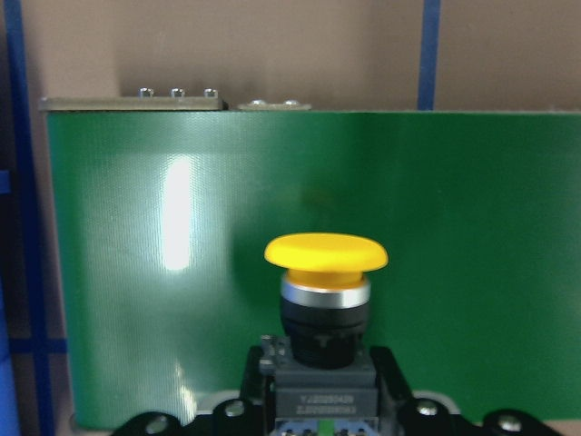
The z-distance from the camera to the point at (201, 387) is 20.0 cm.
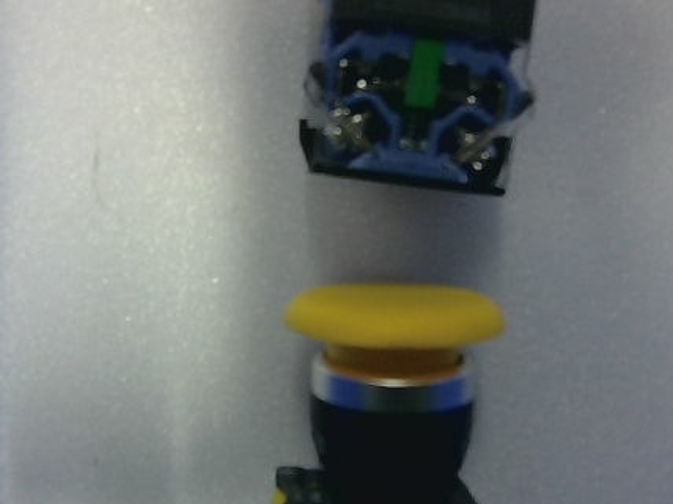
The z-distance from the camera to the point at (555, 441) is 15.5 cm.
